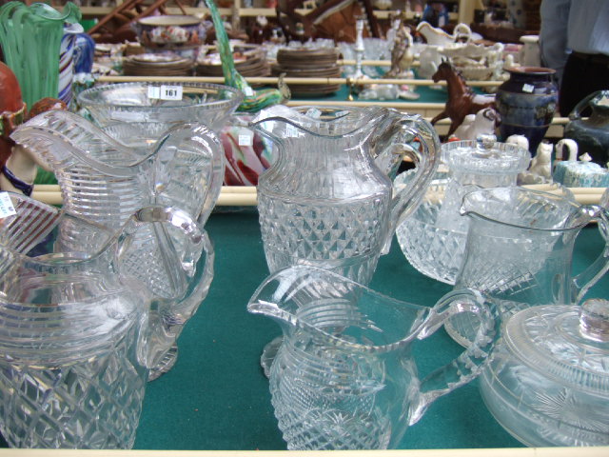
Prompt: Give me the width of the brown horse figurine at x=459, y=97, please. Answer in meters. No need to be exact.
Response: 0.16 meters.

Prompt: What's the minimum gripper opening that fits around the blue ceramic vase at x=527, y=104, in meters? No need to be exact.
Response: 0.13 meters.

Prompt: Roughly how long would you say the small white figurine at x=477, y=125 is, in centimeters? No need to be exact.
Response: 10 centimeters.

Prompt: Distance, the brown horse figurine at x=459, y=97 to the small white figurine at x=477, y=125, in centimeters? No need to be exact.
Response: 20 centimeters.

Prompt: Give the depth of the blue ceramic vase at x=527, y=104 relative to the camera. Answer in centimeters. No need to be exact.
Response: 183 centimeters.

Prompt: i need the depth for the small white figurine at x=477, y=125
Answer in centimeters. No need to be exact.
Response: 183 centimeters.

